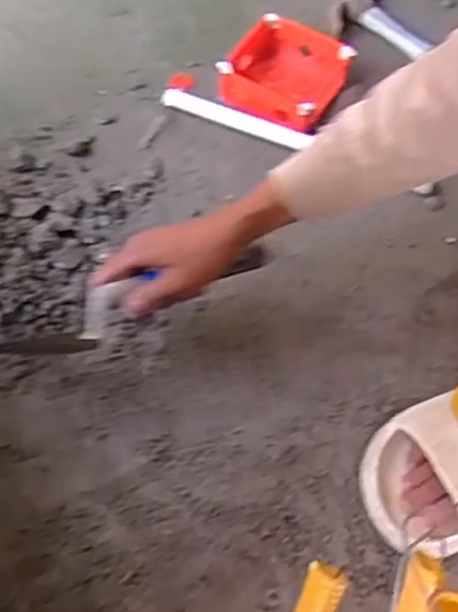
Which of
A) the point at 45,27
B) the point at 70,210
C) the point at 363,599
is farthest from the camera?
the point at 45,27

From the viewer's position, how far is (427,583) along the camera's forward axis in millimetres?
358

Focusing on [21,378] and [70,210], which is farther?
[70,210]

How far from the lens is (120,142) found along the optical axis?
0.811 m

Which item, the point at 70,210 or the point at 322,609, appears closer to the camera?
the point at 322,609

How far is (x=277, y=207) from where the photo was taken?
0.569 meters

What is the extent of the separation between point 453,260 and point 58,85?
51.4 cm

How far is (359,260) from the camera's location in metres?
0.755

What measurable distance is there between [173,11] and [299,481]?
24.43 inches

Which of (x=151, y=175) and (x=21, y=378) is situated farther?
(x=151, y=175)

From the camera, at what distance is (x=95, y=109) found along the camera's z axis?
0.838 meters

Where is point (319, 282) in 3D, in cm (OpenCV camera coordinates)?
(9.6, -2.6, 75.0)

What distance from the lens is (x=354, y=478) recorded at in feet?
2.085

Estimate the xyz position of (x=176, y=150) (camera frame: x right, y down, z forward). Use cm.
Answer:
(-6.2, -18.2, 80.4)

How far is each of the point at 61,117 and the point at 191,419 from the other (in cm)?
41.5

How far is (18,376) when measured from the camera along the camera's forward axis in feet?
2.212

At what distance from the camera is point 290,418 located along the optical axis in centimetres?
66.6

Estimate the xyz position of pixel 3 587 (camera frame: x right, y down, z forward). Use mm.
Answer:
(-188, 234, 589)

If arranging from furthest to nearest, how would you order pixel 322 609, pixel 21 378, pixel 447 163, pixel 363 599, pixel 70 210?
pixel 70 210
pixel 21 378
pixel 363 599
pixel 447 163
pixel 322 609

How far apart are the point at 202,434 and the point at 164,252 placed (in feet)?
0.591

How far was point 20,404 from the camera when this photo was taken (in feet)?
2.173

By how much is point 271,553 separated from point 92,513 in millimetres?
158

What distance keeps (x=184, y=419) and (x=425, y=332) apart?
10.17 inches
